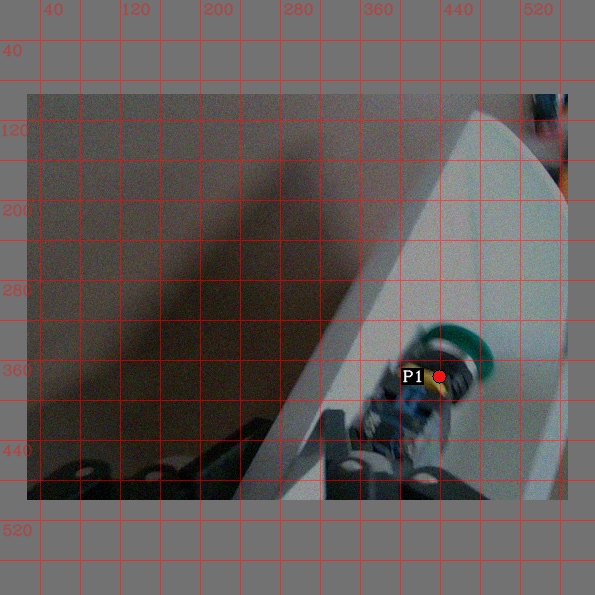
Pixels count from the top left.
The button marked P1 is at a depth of 9.3 inches.
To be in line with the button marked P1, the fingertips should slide 2.9 inches to the right.
